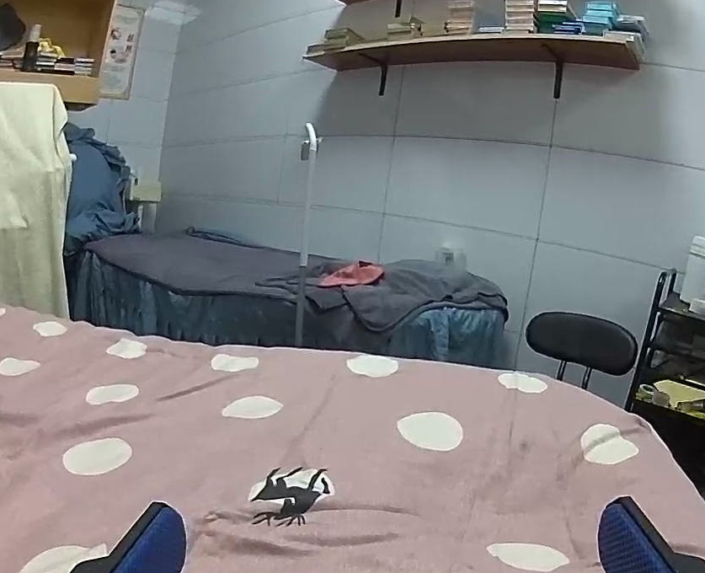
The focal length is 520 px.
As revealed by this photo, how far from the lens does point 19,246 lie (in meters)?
1.34

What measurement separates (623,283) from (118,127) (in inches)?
107.40

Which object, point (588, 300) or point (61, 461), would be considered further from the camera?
point (588, 300)

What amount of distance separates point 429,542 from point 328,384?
0.32m

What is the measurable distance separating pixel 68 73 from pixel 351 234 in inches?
51.90

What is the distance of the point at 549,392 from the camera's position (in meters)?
0.60

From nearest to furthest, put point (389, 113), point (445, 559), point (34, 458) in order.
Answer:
point (445, 559), point (34, 458), point (389, 113)

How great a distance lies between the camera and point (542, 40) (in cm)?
129.2

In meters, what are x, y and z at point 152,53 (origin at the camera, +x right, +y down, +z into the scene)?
(-1.234, -1.456, 2.790)

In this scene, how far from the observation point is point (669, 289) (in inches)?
47.87

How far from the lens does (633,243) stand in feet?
4.30

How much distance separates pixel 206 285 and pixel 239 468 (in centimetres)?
104.1

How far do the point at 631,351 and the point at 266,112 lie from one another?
1.88 m

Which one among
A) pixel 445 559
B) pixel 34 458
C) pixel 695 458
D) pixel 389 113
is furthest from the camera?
pixel 389 113

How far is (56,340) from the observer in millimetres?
772

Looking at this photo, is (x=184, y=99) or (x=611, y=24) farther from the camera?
(x=184, y=99)

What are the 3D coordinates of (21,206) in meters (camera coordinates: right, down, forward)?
(-1.002, -0.274, 1.329)

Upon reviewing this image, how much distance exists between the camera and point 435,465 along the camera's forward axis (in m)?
0.47

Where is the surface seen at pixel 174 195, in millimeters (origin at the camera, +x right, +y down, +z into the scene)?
(-1038, -548, 2886)

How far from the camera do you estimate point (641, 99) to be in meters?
1.26

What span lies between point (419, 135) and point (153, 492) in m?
1.61

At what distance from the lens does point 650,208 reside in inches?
50.10
